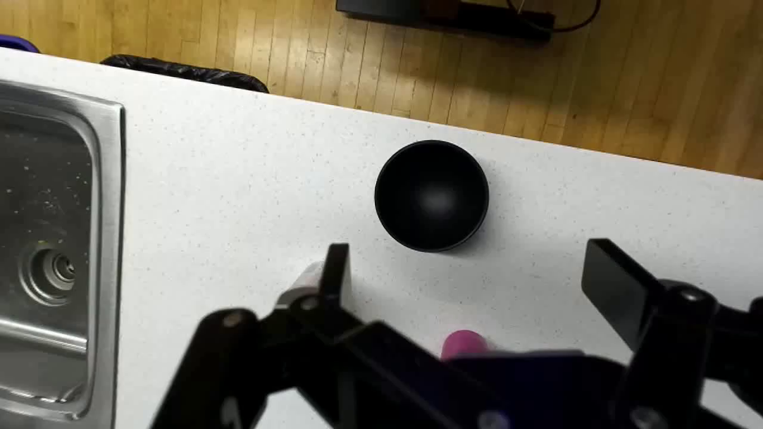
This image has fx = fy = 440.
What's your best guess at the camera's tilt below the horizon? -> Roughly 78°.
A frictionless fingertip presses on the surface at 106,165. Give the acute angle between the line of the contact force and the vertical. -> Roughly 1°.
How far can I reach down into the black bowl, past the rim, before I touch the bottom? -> Roughly 53 millimetres.
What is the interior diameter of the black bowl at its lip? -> Roughly 112 millimetres.
